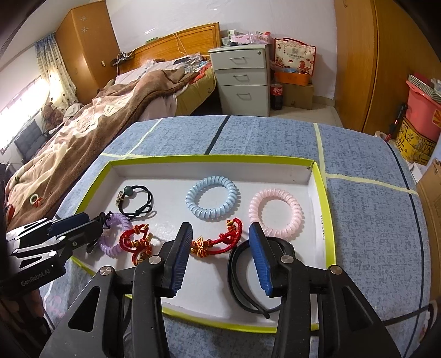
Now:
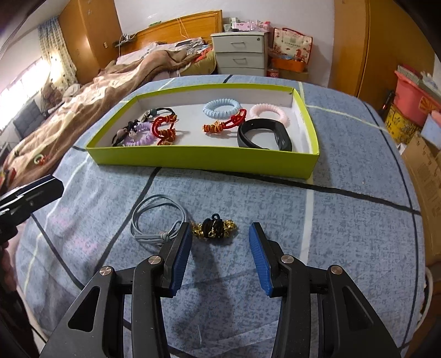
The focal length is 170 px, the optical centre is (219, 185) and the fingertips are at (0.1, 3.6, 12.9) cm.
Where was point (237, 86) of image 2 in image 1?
[232, 159]
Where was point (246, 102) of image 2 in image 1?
[246, 179]
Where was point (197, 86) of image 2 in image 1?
[179, 156]
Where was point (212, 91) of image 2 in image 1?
[199, 165]
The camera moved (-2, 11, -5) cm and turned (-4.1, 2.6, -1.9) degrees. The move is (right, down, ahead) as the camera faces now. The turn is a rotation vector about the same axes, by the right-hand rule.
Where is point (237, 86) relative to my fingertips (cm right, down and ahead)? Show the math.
Same point in image 1: (232, 159)
Lens distortion: too large to triangulate
Estimated depth ≈ 22.5 cm
Right of the camera ≈ 2.7 cm
Down from the camera ≈ -14.9 cm
From the fingertips = (right, down, depth) - fingertips = (2.7, -14.9, 22.5) - (0.1, 3.6, 12.9) = (2.6, -18.5, 9.6) cm
Between the fingers? no
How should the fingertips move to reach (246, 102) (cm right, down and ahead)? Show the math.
Same point in image 1: (246, 179)
Lens distortion: too large to triangulate
Estimated depth ≈ 23.8 cm
Right of the camera ≈ 4.2 cm
Down from the camera ≈ -12.7 cm
From the fingertips = (right, down, depth) - fingertips = (4.2, -12.7, 23.8) - (0.1, 3.6, 12.9) = (4.1, -16.3, 10.9) cm
Between the fingers? no
